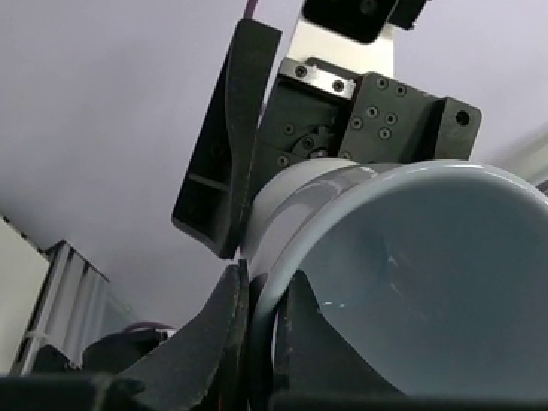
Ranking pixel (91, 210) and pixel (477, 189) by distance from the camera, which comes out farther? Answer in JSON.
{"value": "pixel (91, 210)"}

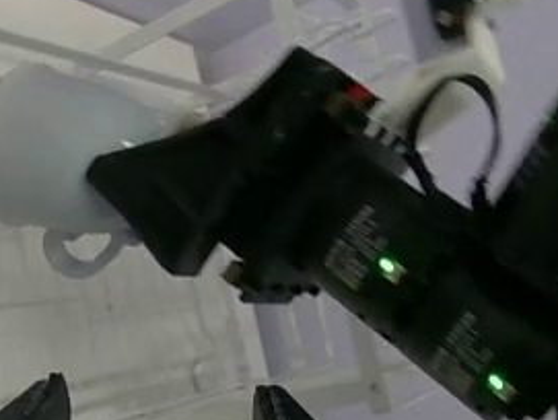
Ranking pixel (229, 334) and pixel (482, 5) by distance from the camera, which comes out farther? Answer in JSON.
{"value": "pixel (229, 334)"}

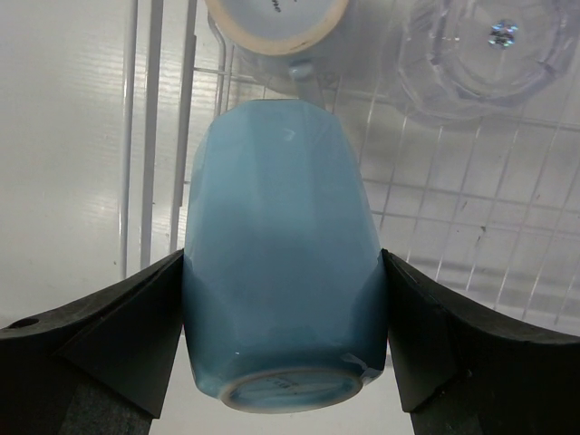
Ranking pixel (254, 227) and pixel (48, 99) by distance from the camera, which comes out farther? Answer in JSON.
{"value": "pixel (48, 99)"}

